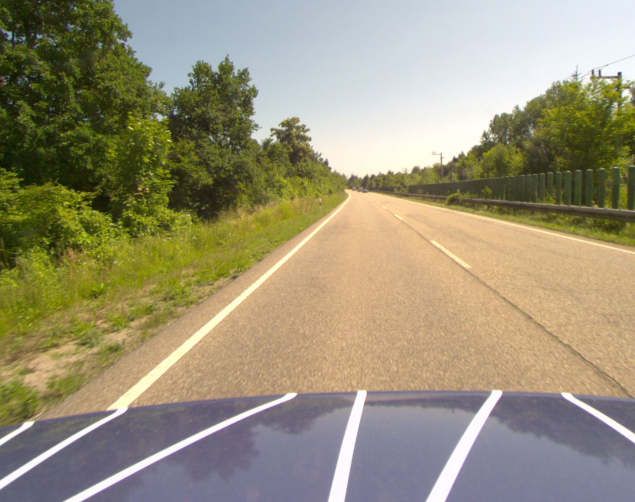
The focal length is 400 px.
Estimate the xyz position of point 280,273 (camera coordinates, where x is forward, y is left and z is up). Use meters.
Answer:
(8.53, 0.69, -0.42)

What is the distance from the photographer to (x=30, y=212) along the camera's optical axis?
760 centimetres

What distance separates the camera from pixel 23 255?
7.61m

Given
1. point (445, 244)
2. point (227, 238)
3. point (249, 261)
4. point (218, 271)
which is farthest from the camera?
point (227, 238)

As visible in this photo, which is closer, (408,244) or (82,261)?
(82,261)

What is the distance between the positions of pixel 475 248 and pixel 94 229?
8789 millimetres

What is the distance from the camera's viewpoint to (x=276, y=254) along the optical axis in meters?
11.3

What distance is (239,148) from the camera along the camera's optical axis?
3974 centimetres

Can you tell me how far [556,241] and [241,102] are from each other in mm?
35742

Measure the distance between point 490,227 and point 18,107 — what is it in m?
24.3

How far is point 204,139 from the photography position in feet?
117

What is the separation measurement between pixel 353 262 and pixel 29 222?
6.26m

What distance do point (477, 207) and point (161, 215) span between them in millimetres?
18849

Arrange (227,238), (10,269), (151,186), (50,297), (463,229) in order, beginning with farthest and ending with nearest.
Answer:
(463,229), (227,238), (151,186), (10,269), (50,297)

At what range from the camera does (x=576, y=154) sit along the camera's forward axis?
17.8 m

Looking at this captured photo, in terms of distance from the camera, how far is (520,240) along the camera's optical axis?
11.0 m

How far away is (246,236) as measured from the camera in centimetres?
1521

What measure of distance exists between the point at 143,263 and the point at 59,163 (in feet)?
58.6

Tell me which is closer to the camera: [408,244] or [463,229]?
[408,244]

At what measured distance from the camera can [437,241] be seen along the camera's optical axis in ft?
38.5

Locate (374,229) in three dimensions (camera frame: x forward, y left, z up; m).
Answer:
(16.04, -2.42, 0.90)

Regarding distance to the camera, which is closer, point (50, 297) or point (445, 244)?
point (50, 297)

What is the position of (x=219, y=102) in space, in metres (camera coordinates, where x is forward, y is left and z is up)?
(35.85, 8.66, 13.55)
